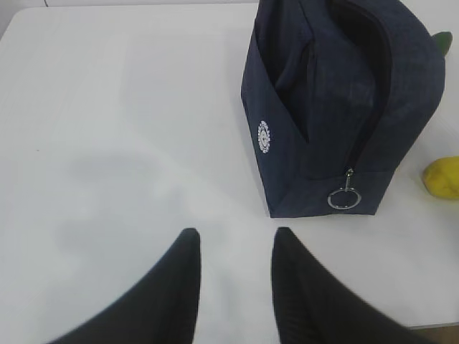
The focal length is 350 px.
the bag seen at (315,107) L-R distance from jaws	right 0.062 m
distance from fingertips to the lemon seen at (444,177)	0.347 m
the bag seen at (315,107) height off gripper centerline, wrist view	up 0.014 m
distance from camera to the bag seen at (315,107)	0.266 m
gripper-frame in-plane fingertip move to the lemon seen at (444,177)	right 0.226 m, down 0.081 m
